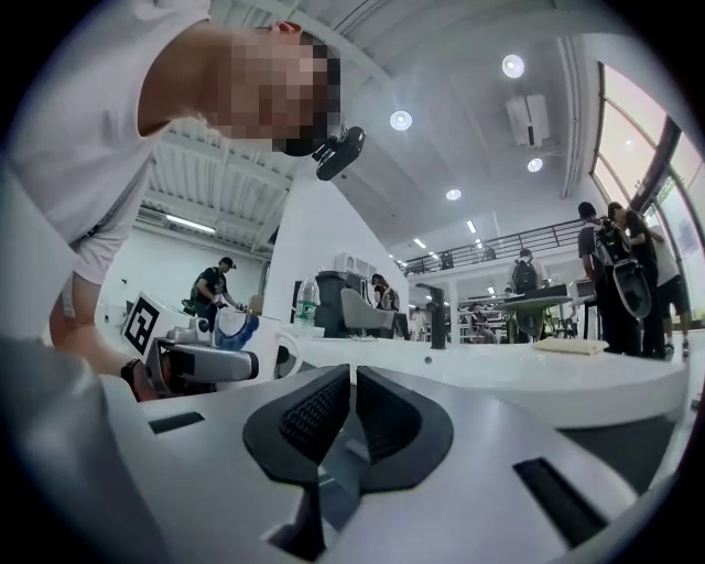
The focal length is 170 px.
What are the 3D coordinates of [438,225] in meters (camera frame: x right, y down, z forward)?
(3.827, -2.590, 6.818)

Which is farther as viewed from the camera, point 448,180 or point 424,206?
point 424,206

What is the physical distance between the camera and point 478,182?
4466 mm

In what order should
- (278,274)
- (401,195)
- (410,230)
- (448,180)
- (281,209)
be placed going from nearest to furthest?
(278,274) → (281,209) → (448,180) → (401,195) → (410,230)

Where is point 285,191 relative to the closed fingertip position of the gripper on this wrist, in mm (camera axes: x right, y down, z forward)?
(-1000, -1407, 2074)

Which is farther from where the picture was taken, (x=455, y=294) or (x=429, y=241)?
(x=429, y=241)

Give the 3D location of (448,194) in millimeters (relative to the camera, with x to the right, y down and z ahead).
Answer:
(3073, -2863, 4605)

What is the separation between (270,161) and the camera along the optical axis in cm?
184.6

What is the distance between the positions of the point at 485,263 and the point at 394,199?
4071mm

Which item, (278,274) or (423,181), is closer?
(278,274)

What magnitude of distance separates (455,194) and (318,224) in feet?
14.907

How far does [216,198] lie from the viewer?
241.7 centimetres

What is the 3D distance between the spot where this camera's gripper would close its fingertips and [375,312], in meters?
0.897

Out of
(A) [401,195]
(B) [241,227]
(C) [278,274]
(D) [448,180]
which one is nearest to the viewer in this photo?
(C) [278,274]

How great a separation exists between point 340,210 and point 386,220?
176.98 inches

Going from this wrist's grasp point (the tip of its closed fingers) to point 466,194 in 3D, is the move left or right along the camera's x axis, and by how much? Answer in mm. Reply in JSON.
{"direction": "right", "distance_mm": 4199}

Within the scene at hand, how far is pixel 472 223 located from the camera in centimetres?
597.8

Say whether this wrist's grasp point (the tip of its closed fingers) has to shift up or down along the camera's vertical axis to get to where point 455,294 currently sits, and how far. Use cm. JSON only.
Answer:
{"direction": "down", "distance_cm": 36.1}

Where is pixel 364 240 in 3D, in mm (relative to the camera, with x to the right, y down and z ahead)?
(230, -962, 3739)

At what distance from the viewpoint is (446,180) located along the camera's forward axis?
4.833 m

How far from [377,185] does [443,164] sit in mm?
2394

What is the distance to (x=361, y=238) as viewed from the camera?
3700 mm

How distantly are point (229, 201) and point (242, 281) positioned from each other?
7.199 feet

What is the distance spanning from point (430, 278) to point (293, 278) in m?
5.479

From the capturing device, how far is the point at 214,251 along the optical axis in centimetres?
360.1

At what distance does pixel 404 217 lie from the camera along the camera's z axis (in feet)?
22.826

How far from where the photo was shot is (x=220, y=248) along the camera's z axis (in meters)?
3.551
